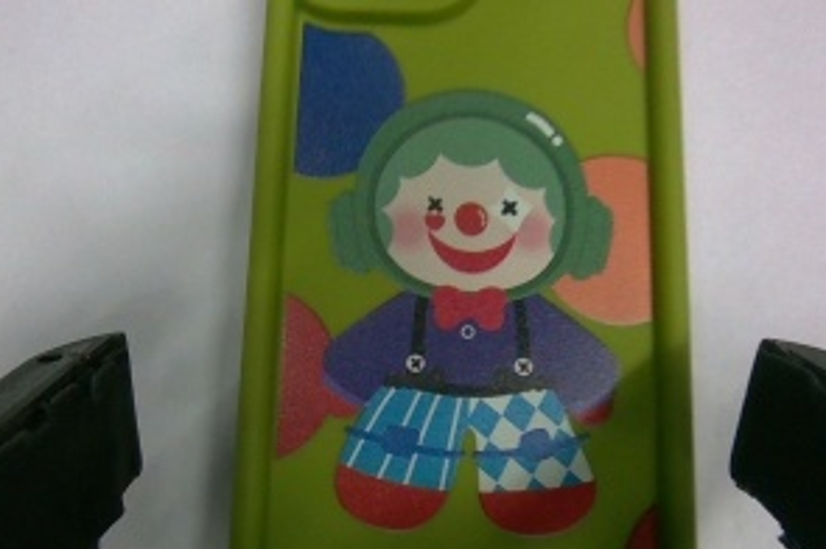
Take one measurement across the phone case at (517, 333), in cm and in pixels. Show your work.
Real span ≈ 7.5 cm
Endpoints: (247, 333), (687, 333)
Span in the image = 687 - 247 = 440 px
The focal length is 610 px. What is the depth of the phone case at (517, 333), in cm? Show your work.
Distance from the camera = focal length * real span / span in the image = 610 * 7.5 / 440 = 10.4 cm
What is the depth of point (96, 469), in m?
0.077
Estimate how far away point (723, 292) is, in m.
0.116
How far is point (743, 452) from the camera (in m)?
0.092
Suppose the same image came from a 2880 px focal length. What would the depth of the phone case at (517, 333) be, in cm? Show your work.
Distance from the camera = focal length * real span / span in the image = 2880 * 7.5 / 440 = 49.1 cm
